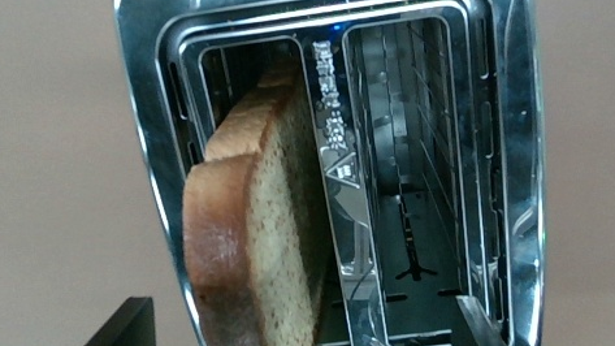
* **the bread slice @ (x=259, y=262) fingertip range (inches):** 0.9
